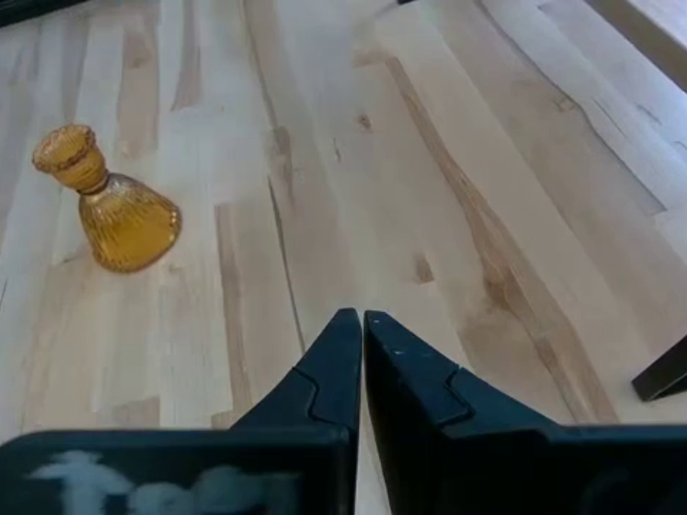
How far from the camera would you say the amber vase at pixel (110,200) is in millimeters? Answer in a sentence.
In camera coordinates, the amber vase at pixel (110,200) has a depth of 300 millimetres.

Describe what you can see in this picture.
Two black gripper fingers point over a light wooden surface where a ribbed amber glass object with a flared base stands to the left, with parts of dark objects at the edges.

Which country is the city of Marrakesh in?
Morocco

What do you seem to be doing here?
Possibly reaching for a glass object

